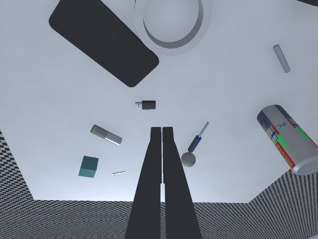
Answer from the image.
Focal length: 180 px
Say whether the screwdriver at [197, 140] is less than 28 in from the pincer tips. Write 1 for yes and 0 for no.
1
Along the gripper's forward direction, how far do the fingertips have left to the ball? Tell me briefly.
Still 7.9 in.
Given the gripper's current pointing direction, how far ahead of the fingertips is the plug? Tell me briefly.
About 7.7 in along the axis.
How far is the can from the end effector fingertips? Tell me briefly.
I'd put it at 11.5 in.
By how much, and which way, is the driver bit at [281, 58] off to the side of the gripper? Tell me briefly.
Roughly 7.7 in to the right for the driver bit at [281, 58].
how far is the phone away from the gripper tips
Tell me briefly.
Estimated at 7.7 in.
